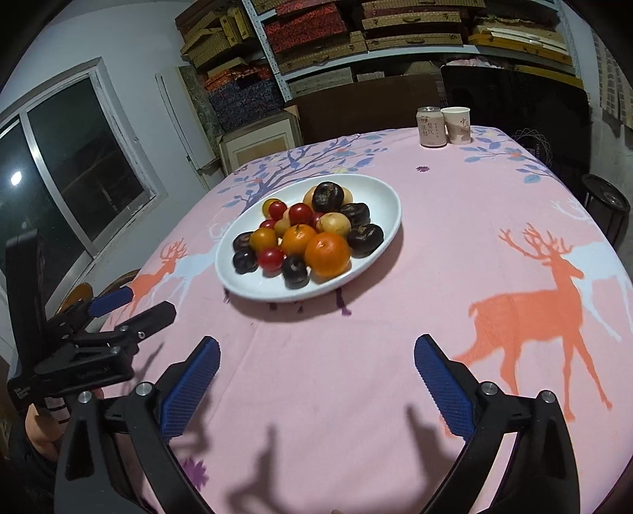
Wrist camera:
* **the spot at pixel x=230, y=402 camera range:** 7.6 inches
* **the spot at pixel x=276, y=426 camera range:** 6.6 inches
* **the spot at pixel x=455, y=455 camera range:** 4.3 inches
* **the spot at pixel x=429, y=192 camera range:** 13.2 inches
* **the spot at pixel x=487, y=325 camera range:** 6.7 inches
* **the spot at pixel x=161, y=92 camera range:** 40.2 inches
